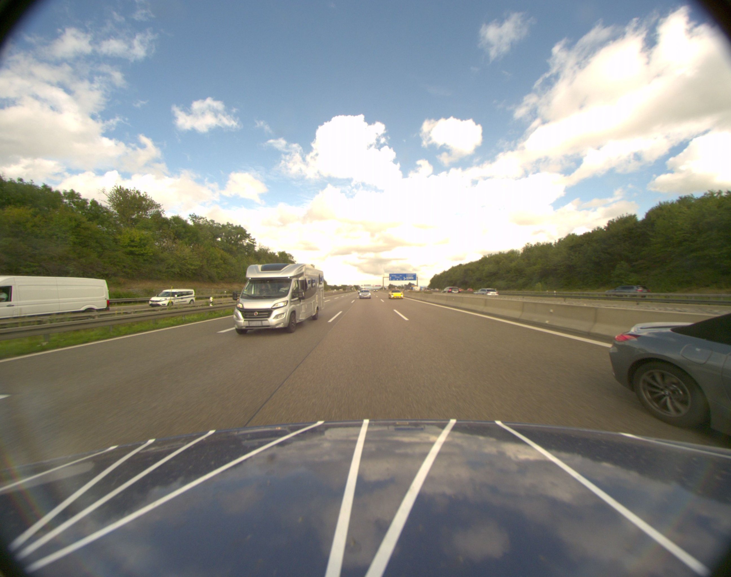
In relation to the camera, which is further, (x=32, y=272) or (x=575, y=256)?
(x=575, y=256)

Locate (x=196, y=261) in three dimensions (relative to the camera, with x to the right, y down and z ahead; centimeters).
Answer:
(-2827, -490, 4246)

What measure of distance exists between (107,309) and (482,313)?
22.4 meters

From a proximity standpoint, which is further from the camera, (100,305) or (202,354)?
(100,305)

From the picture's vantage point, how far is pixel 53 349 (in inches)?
316

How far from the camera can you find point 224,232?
65.1m

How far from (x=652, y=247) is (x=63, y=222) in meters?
82.9

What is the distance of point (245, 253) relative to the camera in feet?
235

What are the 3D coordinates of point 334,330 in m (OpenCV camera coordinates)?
(-1.33, 1.60, 10.45)

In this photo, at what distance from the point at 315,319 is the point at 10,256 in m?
27.2

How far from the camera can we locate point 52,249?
23.4 m

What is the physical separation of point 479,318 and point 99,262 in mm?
37422

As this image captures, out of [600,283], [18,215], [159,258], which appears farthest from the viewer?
[600,283]

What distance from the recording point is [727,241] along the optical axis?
114 feet

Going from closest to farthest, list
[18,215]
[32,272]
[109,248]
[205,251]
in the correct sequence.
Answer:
1. [32,272]
2. [18,215]
3. [109,248]
4. [205,251]

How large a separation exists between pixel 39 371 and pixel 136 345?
2700 millimetres

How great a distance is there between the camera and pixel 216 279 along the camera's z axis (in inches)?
1992

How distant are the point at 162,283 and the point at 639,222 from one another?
84.5m

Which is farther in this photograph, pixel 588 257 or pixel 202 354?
pixel 588 257

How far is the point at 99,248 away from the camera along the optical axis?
29975 mm

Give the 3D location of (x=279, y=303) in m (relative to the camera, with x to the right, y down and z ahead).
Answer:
(-3.08, 0.43, 9.09)

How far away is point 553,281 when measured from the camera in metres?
69.7

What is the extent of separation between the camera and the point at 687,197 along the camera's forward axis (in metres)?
51.9
